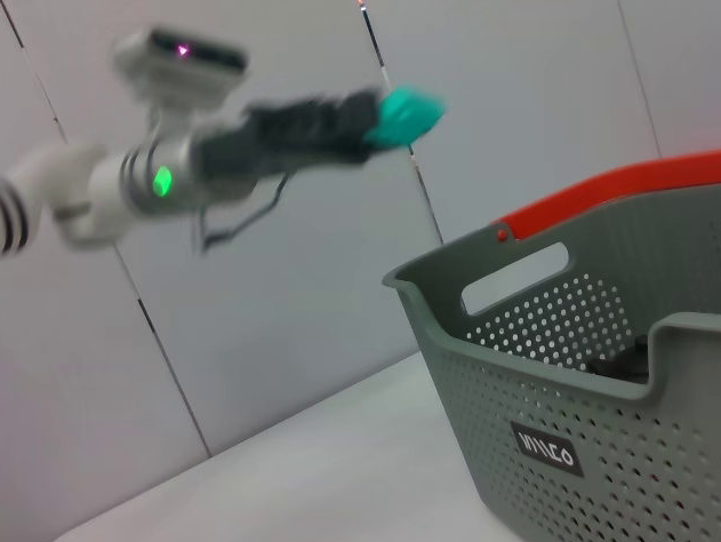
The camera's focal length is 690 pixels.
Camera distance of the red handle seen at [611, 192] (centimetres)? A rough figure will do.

Roughly 59 centimetres.

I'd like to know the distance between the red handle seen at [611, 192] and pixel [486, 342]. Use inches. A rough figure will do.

Around 7 inches.

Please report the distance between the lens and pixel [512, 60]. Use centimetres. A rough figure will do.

Roughly 71 centimetres from the viewpoint.

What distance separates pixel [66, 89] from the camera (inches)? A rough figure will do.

Depth: 31 inches.

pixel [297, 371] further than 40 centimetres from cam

yes

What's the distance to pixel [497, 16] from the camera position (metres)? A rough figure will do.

It's roughly 0.71 metres from the lens.

